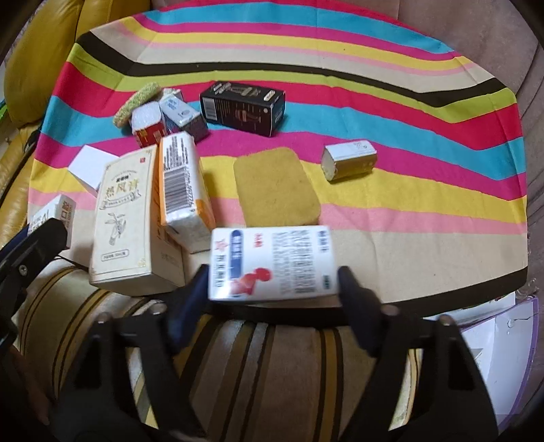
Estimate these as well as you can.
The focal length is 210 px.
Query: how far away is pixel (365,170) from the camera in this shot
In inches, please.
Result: It's roughly 7.1 inches from the lens.
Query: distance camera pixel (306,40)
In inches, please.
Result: 13.7 inches or so.
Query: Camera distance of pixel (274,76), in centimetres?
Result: That's 28.5 centimetres.
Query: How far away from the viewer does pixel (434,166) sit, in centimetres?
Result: About 20.6 centimetres from the camera.
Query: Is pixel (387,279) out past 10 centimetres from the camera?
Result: Yes
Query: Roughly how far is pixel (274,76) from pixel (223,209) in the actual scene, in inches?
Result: 9.8 inches
